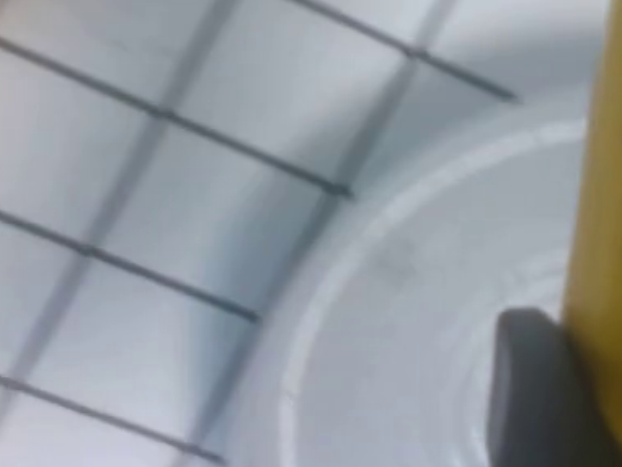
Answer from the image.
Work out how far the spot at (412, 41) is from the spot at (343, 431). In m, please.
about 0.102 metres
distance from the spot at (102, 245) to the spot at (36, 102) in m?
about 0.038 metres
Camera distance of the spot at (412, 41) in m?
about 0.243 metres
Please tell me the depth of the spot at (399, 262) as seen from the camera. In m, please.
about 0.252 metres
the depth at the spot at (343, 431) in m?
about 0.260 metres
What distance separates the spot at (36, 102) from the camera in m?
about 0.241 metres
